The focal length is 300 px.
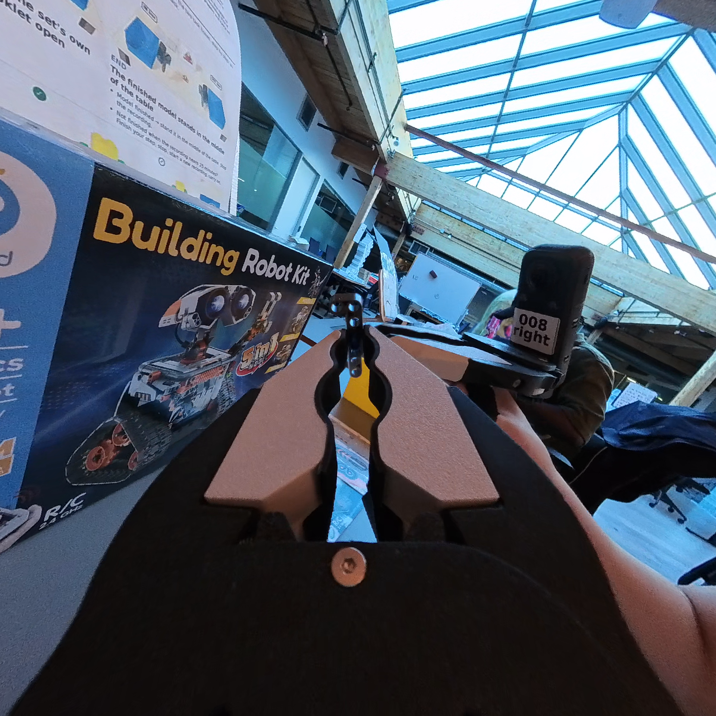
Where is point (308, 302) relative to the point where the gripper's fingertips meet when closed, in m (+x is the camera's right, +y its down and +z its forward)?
(-0.057, -0.050, 0.195)

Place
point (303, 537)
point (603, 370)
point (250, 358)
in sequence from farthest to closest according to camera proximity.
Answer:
point (603, 370), point (250, 358), point (303, 537)

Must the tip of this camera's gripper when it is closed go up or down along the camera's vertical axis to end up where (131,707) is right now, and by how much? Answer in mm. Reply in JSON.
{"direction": "down", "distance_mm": 58}

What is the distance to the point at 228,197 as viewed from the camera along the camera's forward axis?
1.148ft

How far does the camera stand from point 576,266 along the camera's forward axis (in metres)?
0.205

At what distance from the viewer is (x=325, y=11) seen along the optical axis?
337.5 centimetres

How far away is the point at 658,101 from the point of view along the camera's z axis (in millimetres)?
4294

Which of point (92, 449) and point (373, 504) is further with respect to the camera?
point (373, 504)

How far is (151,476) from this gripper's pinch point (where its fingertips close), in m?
0.236

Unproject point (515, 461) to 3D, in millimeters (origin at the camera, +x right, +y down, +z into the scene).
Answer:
(38, 25, 72)

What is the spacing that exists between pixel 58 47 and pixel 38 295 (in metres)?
0.186

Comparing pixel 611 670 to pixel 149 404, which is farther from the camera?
pixel 149 404

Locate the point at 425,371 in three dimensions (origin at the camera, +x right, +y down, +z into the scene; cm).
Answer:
(2.3, 0.5, 10.3)

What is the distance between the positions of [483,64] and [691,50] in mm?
2408

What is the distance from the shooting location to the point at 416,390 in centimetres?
9.4

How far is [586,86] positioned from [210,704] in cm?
693.1

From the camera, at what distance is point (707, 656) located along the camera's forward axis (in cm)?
23.0

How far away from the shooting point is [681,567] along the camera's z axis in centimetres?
257.3

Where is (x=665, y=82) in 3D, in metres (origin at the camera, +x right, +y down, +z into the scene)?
(4.158, -3.725, 4.058)

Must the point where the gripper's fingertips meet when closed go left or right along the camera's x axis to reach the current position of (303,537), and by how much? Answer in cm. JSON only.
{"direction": "left", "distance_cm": 4.6}

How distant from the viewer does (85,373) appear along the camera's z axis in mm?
157

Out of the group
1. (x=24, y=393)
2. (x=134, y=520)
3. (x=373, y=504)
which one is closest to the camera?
(x=134, y=520)

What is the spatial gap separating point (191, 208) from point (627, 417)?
1.609 meters

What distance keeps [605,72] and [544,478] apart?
22.134ft

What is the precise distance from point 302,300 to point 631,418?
4.789 ft

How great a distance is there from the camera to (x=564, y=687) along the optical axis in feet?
0.127

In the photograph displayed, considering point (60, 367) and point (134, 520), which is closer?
point (134, 520)
